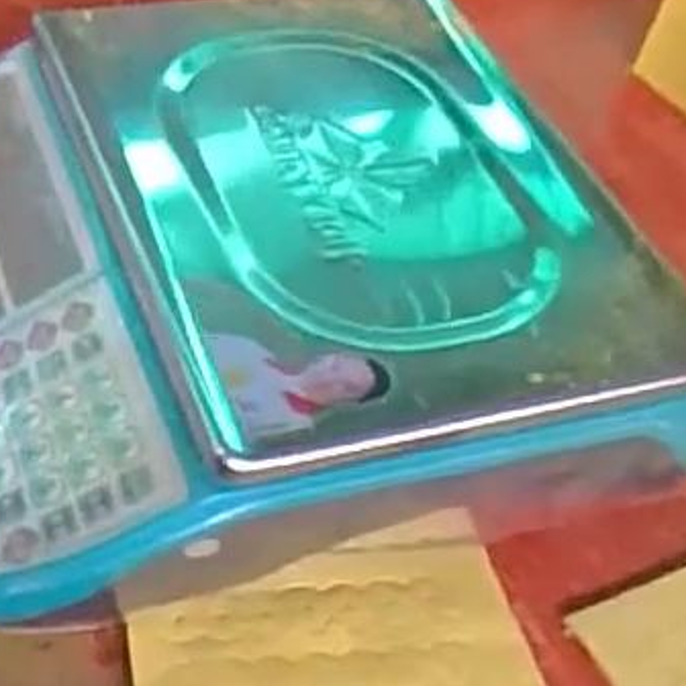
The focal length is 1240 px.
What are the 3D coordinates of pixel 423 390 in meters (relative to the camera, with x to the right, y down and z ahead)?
(0.030, 0.018, 0.477)

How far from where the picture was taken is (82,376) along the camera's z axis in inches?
19.50

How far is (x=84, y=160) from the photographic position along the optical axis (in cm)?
56.2

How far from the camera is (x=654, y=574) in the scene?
572 mm

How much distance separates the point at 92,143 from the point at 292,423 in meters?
0.19

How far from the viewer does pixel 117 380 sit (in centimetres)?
49.1

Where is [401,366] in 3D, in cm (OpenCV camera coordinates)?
(2.2, 0.9, 48.7)

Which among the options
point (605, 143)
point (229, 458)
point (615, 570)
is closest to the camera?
point (229, 458)

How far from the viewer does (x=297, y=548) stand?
517 millimetres

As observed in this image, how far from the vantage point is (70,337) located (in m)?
0.51

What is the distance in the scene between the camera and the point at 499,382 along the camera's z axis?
1.606ft

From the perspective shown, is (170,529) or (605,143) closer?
(170,529)

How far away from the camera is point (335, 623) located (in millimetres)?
514

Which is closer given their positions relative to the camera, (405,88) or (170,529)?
(170,529)

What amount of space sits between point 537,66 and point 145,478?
49.7cm

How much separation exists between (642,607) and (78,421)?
25.7 centimetres

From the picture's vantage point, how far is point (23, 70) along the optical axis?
60.2 centimetres

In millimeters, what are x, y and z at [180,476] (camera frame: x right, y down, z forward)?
(-60, 50, 458)

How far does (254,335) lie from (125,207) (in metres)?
0.10

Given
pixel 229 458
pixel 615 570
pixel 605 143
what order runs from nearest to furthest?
pixel 229 458, pixel 615 570, pixel 605 143

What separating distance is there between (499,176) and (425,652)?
0.21m

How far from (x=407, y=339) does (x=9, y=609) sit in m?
0.19

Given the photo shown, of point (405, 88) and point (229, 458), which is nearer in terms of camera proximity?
point (229, 458)
